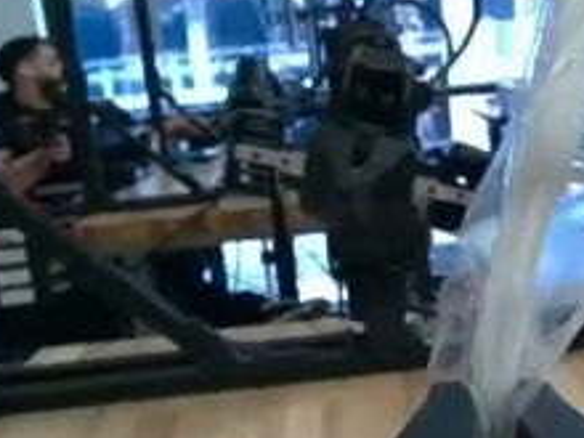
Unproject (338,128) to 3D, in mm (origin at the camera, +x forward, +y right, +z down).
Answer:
(590, 33, -60)

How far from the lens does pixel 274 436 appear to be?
63.9 centimetres

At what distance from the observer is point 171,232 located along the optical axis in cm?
175.3

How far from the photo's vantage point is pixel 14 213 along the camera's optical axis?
73.4 centimetres

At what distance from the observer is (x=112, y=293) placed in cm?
74.5

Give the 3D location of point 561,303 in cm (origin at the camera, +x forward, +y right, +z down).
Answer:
(9.4, 3.1, 1.0)

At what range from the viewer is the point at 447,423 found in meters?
0.09

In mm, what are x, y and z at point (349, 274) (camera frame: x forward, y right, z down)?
(739, 51, 48)

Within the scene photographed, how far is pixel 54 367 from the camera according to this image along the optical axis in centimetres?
81.6

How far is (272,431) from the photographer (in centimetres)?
65.1

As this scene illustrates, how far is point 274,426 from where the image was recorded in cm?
66.2

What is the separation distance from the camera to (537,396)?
95mm
